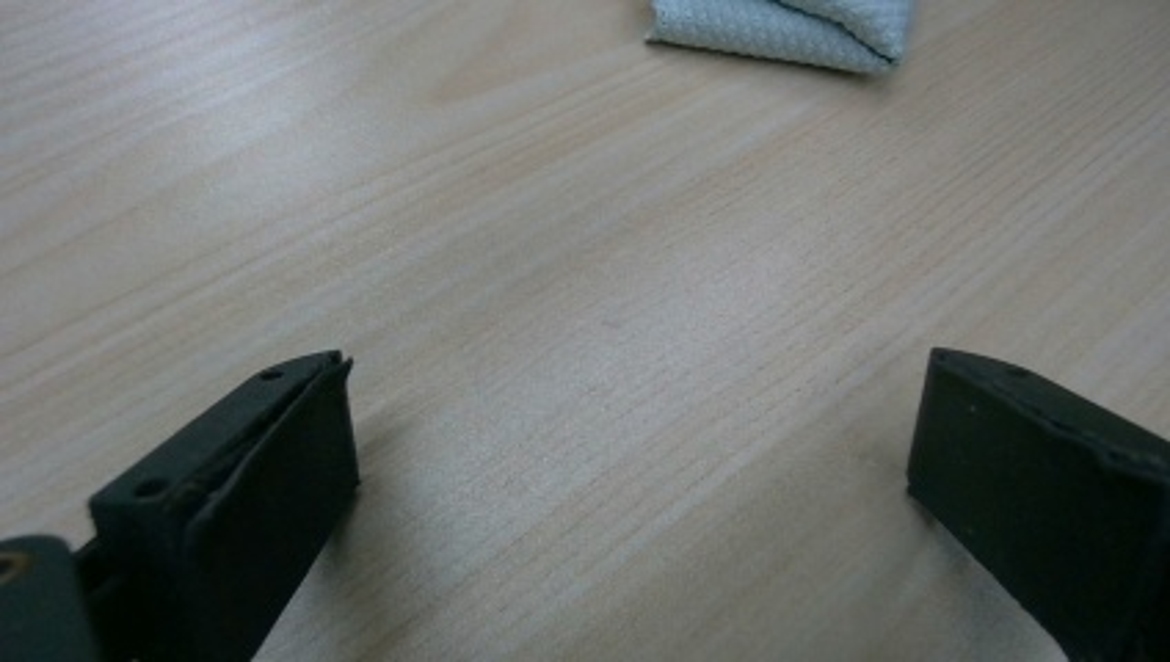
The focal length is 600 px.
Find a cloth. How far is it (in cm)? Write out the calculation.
Position in the image: (831, 34)
Edges: (649, 37), (906, 37)
Size in pixels = 906 - 649 = 257 px
Real size ~ 5.8 cm
Distance = focal length * real size / size in pixels = 600 * 5.8 / 257 = 13.5 cm
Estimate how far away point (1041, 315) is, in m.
0.11
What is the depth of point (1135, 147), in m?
0.13
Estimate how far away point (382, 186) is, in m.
0.12
